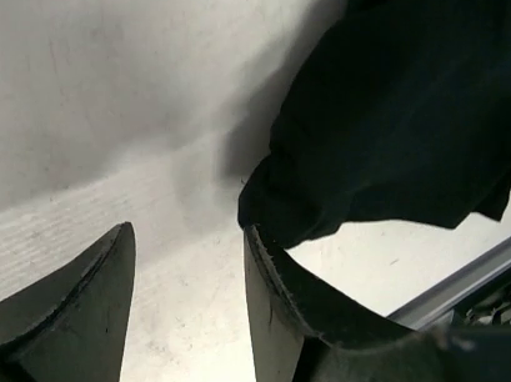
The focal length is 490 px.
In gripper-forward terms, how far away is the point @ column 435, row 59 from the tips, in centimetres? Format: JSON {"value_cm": 5.7}
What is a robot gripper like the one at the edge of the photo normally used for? Grasping and moving objects
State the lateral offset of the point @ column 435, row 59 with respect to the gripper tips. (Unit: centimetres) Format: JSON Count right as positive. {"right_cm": 8.2}
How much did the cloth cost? The photo can't tell us that
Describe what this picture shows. Two gripper fingers reach over a pale, worn surface where a crumpled piece of dark fabric is lying.
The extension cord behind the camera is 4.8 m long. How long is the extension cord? 4.8 m
